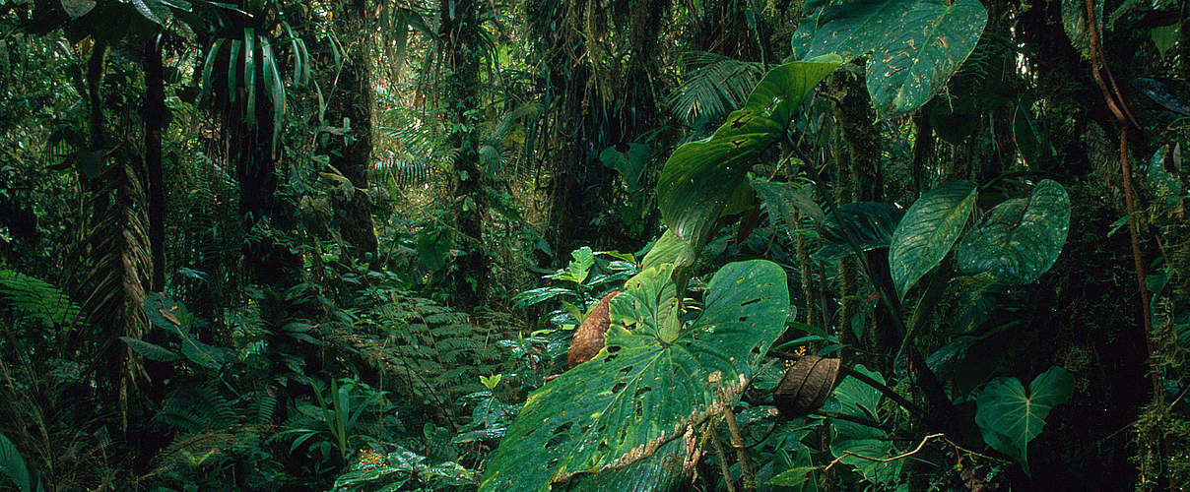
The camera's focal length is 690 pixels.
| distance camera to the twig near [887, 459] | 1.61 meters |
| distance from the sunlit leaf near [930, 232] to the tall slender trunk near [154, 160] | 3.59 meters |
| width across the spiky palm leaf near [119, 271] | 0.29 meters |
